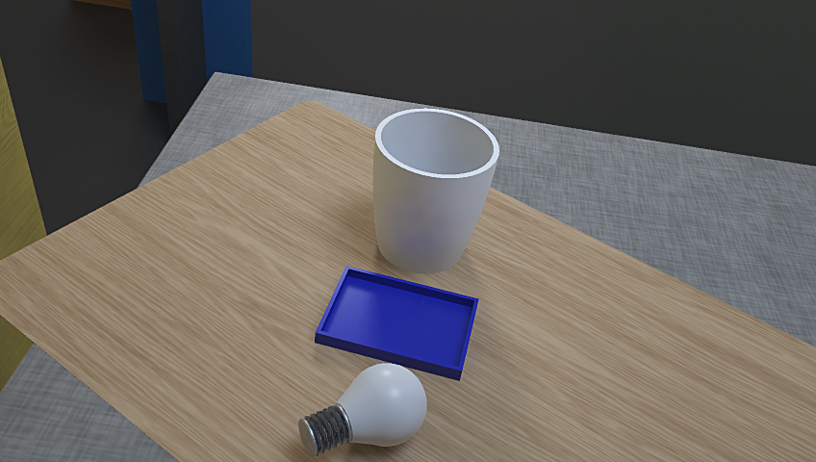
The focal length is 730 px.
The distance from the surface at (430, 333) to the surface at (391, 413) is 11.9 centimeters.
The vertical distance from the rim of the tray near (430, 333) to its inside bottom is 0.8 centimeters.
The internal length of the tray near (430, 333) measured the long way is 10.6 centimeters.
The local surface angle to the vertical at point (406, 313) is 90°.
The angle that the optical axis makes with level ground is 40°.
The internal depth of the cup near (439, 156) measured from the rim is 10.6 centimeters.
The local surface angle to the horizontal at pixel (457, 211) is 86°.
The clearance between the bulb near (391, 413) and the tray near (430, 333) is 3.2 centimeters.
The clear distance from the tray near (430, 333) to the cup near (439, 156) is 2.1 centimeters.
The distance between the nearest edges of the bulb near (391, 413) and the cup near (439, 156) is 12.6 centimeters.
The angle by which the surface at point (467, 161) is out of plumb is 4°.
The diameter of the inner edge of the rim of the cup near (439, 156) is 9.1 centimeters.
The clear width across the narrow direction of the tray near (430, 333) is 7.2 centimeters.
